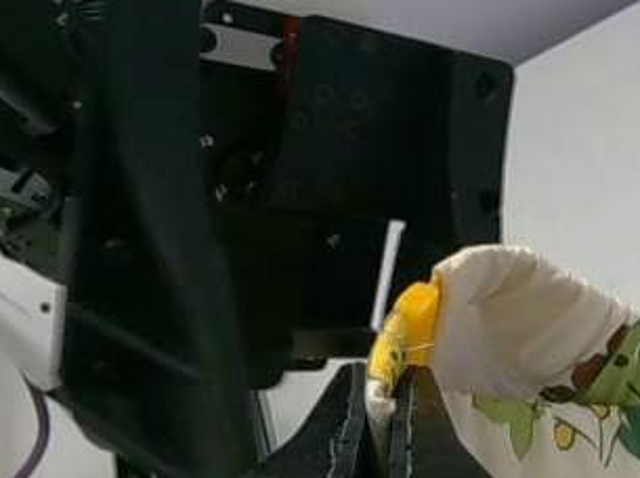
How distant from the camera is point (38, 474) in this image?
28.06 inches

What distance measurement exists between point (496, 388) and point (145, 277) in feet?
0.250

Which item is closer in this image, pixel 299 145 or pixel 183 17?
pixel 183 17

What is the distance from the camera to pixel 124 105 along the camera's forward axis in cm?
17.3

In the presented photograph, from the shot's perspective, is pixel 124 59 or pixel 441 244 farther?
pixel 441 244

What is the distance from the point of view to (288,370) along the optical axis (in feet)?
0.769

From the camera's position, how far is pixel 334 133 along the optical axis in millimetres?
216

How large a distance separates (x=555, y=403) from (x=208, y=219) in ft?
0.268

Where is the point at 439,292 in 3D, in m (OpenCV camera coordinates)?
(0.021, 0.009, 0.142)

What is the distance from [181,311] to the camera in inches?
6.51

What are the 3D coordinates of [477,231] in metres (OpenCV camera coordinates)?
(0.040, -0.002, 0.205)

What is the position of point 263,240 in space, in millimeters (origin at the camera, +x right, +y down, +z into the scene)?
(-14, 0, 219)

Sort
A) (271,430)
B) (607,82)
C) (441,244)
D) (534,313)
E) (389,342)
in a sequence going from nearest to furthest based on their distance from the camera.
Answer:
(389,342), (534,313), (441,244), (271,430), (607,82)

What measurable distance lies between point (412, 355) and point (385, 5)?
669 mm

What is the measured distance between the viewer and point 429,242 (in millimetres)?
210

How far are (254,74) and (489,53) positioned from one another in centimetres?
64.4

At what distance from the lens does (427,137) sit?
0.717 feet

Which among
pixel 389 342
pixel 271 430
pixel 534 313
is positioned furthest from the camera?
pixel 271 430

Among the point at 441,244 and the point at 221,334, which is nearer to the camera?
the point at 221,334

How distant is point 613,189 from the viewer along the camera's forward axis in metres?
0.616

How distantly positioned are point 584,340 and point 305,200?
0.084 m

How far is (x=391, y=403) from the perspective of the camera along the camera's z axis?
119 millimetres

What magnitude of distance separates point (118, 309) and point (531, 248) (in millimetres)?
480
